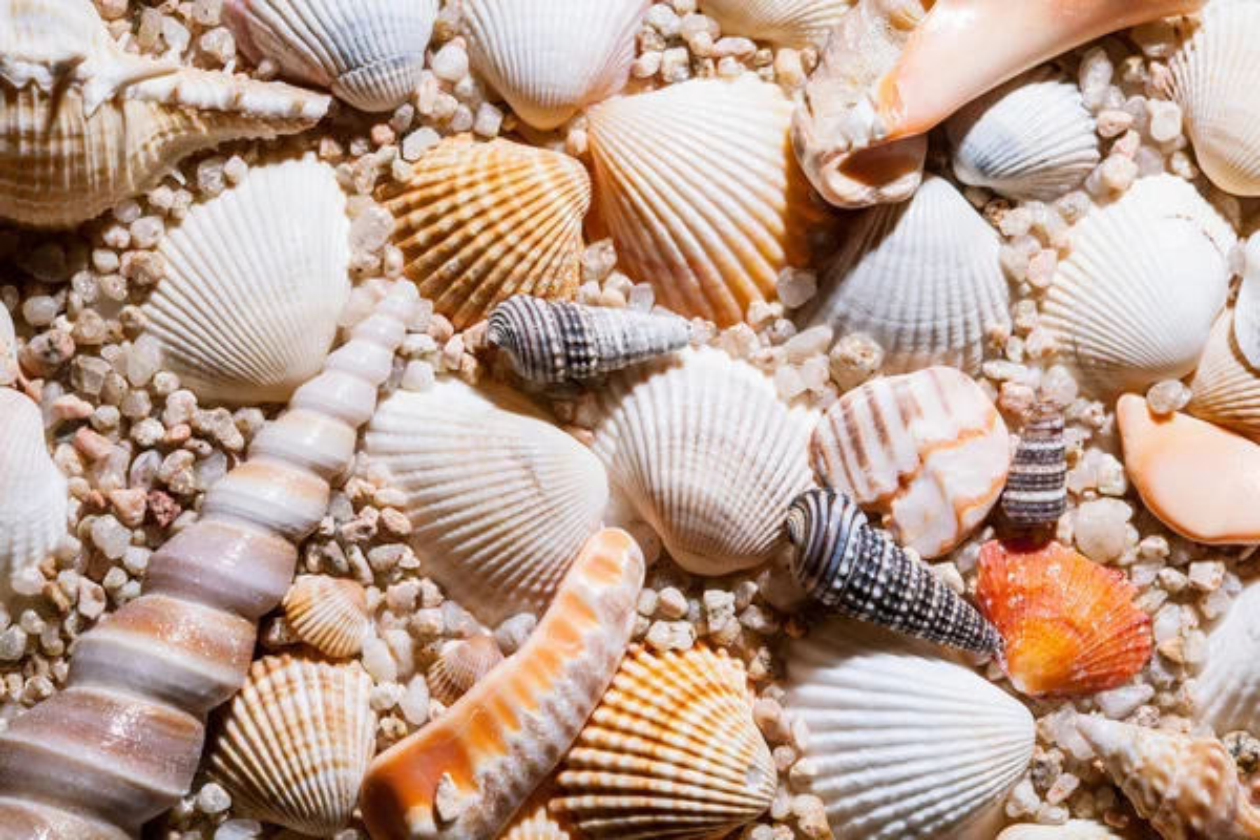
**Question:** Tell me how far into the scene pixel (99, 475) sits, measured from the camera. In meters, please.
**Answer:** 0.269 m.

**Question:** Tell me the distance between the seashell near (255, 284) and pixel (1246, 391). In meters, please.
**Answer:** 0.121 m.

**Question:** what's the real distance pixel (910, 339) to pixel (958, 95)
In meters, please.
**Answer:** 0.030 m.

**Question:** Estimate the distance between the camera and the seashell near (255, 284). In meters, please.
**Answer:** 0.266 m.

